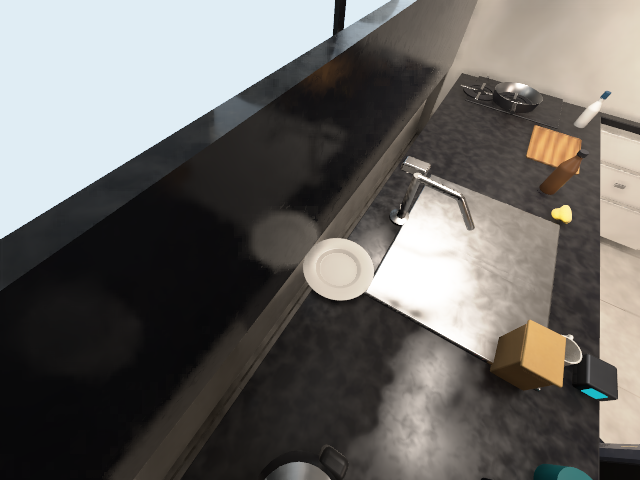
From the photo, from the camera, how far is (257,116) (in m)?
0.434

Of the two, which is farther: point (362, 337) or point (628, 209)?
point (628, 209)

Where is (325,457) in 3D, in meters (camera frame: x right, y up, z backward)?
(0.011, -0.450, -0.565)

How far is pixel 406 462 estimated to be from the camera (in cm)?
69.8

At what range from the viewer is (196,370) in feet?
2.149

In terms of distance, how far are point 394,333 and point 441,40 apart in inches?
54.12

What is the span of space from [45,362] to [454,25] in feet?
6.393

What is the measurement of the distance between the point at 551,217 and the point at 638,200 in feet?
4.691

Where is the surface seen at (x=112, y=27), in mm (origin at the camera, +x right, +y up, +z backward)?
(-279, 286, -368)

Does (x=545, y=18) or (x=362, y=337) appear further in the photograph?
(x=545, y=18)

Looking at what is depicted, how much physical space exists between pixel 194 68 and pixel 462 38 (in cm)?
205.5

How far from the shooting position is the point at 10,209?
36.2 centimetres

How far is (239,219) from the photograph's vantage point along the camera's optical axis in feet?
1.712

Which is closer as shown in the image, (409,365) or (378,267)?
(409,365)

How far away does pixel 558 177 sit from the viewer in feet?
3.989

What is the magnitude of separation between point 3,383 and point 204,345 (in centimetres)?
36.6

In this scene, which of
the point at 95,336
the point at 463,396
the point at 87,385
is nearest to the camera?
the point at 95,336

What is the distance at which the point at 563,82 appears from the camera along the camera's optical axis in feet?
5.743

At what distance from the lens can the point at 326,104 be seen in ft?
2.010

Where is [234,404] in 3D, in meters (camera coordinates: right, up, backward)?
(-0.236, -0.455, -0.755)

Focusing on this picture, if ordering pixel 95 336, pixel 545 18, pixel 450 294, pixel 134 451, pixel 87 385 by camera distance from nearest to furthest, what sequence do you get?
1. pixel 95 336
2. pixel 87 385
3. pixel 134 451
4. pixel 450 294
5. pixel 545 18

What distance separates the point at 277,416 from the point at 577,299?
1101 millimetres

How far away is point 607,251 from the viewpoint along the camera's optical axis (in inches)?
88.10
